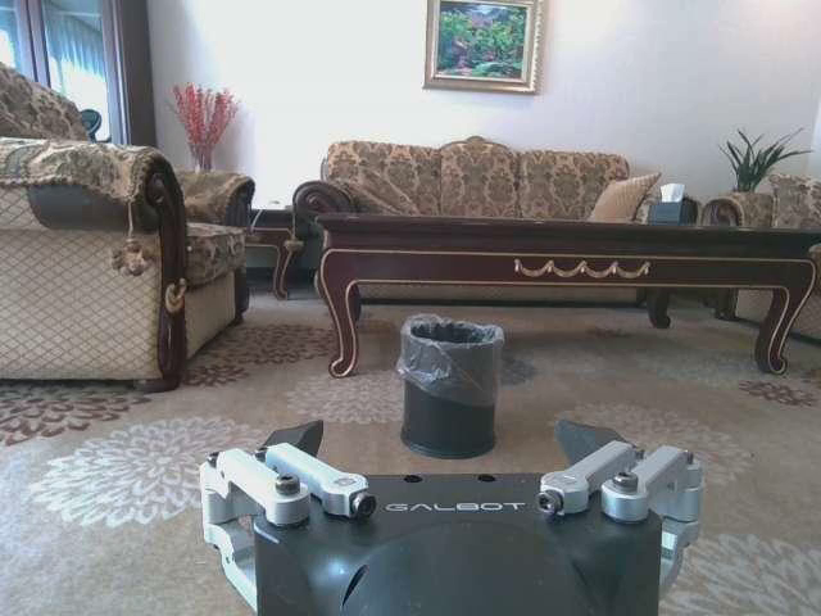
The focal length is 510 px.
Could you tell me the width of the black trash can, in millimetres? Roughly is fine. 206 mm
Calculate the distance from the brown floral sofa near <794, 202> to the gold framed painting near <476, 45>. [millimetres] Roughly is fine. 2183 mm
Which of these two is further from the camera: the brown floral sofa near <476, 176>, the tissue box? the brown floral sofa
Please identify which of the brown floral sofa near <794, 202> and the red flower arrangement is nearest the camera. the brown floral sofa
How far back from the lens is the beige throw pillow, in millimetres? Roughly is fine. 3111 mm
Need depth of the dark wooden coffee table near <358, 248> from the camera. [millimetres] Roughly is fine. 1552 mm
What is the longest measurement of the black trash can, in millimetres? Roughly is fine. 343 mm
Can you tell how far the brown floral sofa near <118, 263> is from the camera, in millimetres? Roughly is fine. 1189 mm
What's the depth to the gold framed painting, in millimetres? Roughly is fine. 3463 mm
